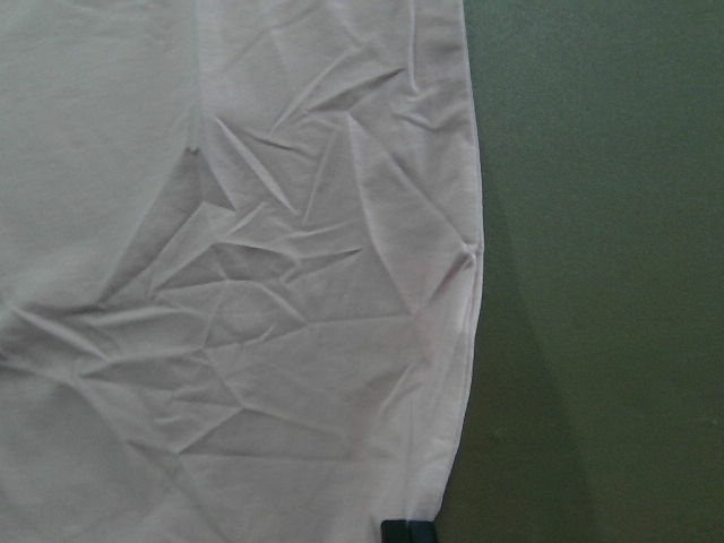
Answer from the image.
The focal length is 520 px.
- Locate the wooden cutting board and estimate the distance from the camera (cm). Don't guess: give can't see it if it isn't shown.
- can't see it
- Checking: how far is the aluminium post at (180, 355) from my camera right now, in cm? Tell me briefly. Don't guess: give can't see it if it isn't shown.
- can't see it
